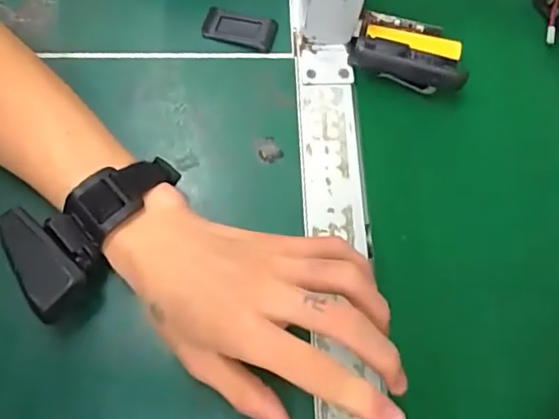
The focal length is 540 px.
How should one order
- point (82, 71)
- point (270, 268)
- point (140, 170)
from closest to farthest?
point (270, 268) < point (140, 170) < point (82, 71)

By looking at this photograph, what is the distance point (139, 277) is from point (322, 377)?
0.113 metres

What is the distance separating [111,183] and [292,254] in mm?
115

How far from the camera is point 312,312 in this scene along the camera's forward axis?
28.1 cm

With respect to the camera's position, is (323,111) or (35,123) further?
(323,111)

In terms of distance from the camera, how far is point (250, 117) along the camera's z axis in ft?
1.274

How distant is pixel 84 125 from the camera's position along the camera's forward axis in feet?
1.087

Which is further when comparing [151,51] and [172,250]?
[151,51]

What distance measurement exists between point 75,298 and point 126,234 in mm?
45

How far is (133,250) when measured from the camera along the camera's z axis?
12.22 inches

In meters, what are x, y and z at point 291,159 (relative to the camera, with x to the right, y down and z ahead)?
(0.008, -0.037, 0.386)

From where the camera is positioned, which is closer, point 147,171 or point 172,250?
point 172,250

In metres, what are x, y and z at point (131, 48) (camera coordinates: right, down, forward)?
(-0.114, -0.124, 0.400)

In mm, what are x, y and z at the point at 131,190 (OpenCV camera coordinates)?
(-90, -13, 324)

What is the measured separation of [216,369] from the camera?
30.5 centimetres

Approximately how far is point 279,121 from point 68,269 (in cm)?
17.4

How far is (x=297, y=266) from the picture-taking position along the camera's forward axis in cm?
30.1

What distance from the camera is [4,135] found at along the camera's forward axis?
0.323 metres

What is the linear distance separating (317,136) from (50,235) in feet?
0.626

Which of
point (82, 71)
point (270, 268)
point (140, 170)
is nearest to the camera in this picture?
point (270, 268)

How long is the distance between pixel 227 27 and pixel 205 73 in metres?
0.043

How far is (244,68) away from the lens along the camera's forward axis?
40.3 centimetres

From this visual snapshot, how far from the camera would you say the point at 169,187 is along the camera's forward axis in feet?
1.111
